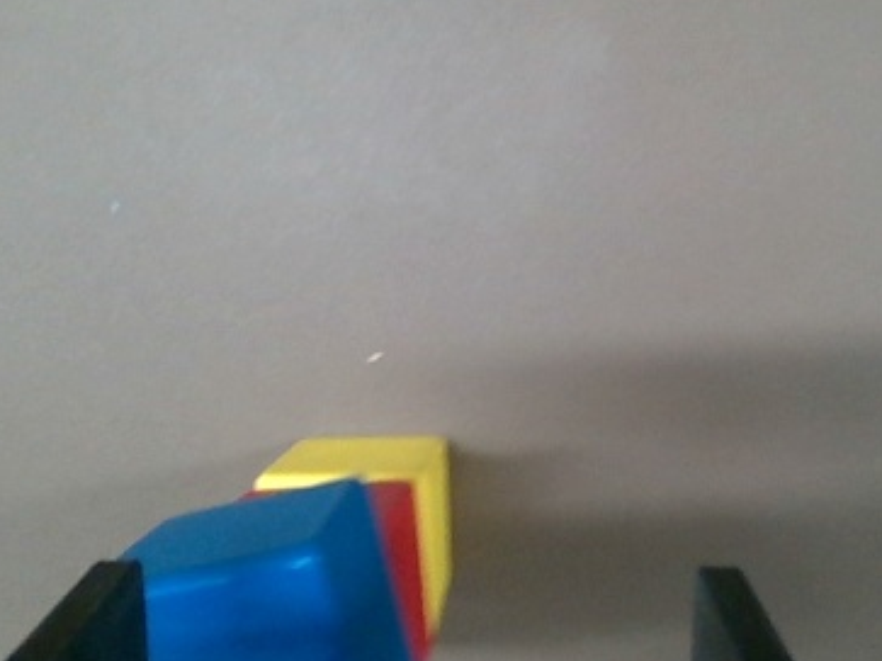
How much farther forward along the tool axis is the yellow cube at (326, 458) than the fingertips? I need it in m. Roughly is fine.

0.12 metres in the pointing direction.

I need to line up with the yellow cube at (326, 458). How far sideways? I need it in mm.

Close to 39 millimetres to the left.

